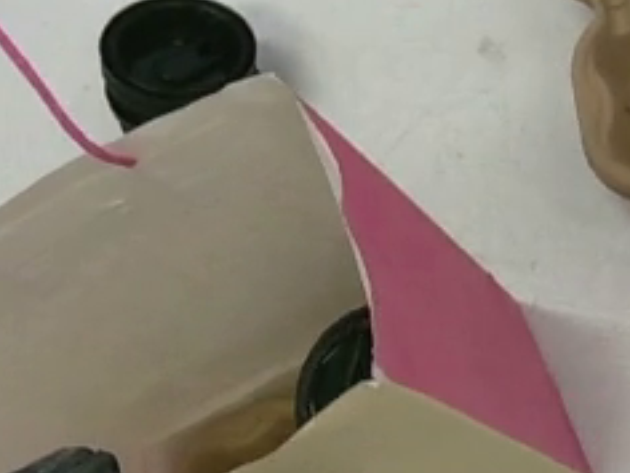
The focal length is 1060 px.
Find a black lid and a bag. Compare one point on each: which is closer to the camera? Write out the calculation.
Black lid: pixel (172, 52), depth ≈ 62.8 cm
Bag: pixel (137, 305), depth ≈ 44.6 cm
Compare the depths: 44.6 < 62.8
Answer: bag
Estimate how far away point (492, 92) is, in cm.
60.8
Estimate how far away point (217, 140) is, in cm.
36.5
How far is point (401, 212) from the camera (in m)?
0.385
